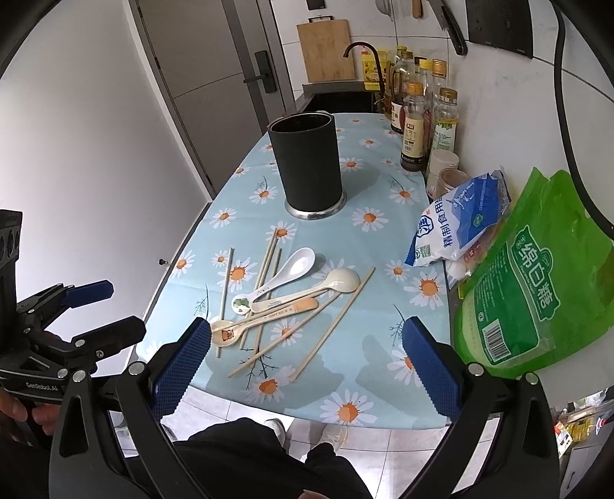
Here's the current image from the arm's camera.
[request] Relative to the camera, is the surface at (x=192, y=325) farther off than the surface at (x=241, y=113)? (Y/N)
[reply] N
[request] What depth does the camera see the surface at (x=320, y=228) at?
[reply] approximately 40.2 cm
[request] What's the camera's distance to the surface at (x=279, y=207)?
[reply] approximately 45.9 cm
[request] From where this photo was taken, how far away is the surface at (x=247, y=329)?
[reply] approximately 30.7 cm
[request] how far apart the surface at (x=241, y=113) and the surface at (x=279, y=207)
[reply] approximately 122.9 cm
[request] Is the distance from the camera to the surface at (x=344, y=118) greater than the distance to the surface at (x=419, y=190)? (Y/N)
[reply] Y
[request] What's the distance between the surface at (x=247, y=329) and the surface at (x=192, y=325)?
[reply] approximately 22.2 cm
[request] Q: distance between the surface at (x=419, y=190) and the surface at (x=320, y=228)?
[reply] approximately 22.1 cm
